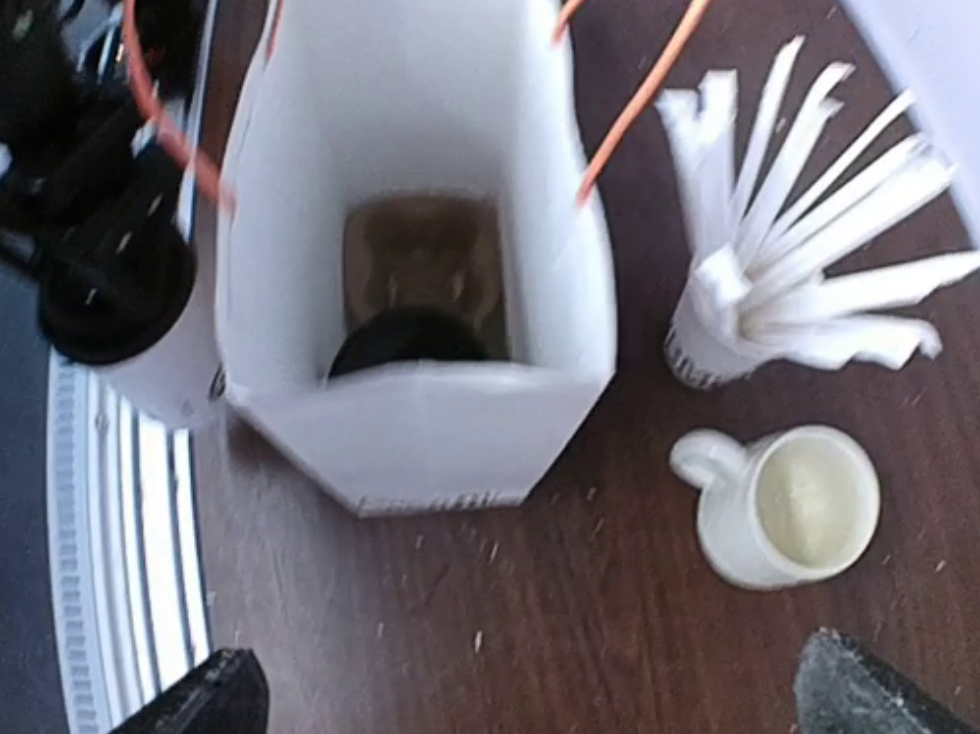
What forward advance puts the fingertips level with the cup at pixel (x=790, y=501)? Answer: 288mm
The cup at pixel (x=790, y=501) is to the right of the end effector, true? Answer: yes
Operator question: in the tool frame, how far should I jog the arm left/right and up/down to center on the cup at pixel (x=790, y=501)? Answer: 186mm right / 197mm down
